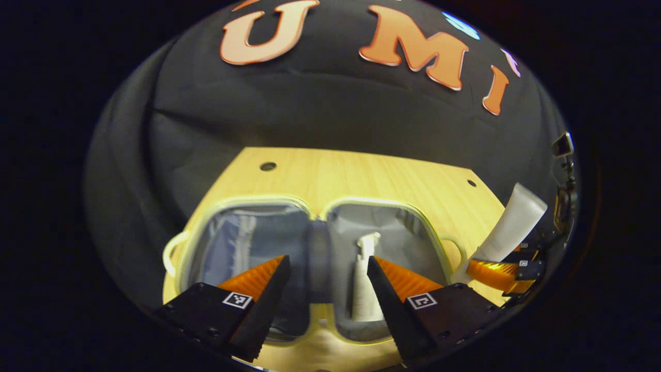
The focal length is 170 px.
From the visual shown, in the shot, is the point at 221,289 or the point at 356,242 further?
the point at 356,242

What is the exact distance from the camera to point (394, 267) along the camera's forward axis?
4.45 inches

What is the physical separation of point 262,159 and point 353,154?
0.365 m

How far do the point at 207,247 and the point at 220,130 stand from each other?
519 millimetres

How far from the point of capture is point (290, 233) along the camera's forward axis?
11.09 inches

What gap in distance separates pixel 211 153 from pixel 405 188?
31.16 inches

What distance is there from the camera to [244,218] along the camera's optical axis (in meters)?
0.299

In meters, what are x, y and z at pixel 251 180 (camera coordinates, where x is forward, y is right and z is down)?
(0.476, -0.245, -0.035)

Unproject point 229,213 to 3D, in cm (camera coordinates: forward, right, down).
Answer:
(29.5, -21.0, 5.5)

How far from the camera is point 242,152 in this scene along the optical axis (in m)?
0.626

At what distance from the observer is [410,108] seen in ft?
1.482

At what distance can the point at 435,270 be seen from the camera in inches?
8.90

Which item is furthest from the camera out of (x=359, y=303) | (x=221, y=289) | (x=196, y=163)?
(x=196, y=163)

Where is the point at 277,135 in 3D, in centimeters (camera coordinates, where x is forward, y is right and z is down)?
(56.3, -19.5, -22.8)

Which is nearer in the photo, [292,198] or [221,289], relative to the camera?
[221,289]

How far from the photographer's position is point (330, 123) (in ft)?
1.722

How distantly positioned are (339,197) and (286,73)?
0.454m

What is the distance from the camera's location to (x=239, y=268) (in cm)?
22.4

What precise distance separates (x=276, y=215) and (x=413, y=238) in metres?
0.297

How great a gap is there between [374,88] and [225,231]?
58.4 centimetres

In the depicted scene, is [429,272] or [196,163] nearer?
[429,272]

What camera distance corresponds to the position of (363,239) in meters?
0.307

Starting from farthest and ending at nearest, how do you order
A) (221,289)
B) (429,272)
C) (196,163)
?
(196,163) → (429,272) → (221,289)
